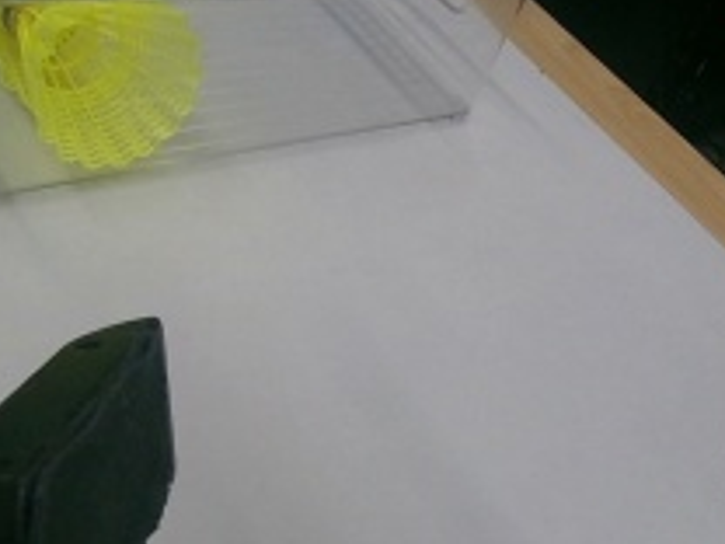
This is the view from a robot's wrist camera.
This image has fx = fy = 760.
In the depth comparison of the spot at (566, 535) and the spot at (465, 172), the closer one is the spot at (566, 535).
Between the spot at (482, 179) and the spot at (29, 367), the one that lies farther from the camera is the spot at (482, 179).
Measured from the camera, the spot at (99, 521) is 7.3 centimeters away.
The spot at (566, 190) lies at roughly 37.5 centimeters from the camera.
Relative to the camera, the spot at (228, 291) sits at a depth of 26.8 centimeters.
The spot at (566, 535) lies at a distance from the spot at (99, 521) of about 20.1 centimeters.
